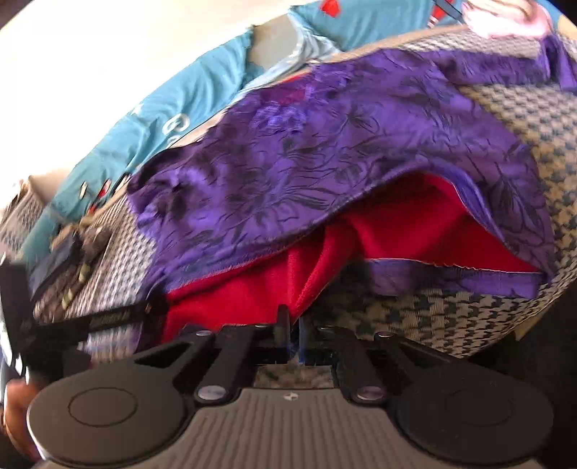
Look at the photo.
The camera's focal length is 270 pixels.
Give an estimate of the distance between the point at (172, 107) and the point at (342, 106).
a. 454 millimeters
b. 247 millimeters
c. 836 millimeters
a
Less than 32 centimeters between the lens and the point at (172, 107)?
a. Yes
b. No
b
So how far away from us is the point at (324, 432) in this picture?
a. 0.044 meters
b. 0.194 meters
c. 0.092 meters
a
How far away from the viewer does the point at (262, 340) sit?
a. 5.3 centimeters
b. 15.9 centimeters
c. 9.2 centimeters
c
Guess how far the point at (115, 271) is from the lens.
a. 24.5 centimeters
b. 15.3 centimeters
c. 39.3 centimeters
c
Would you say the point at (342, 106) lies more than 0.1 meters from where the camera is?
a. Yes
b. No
a
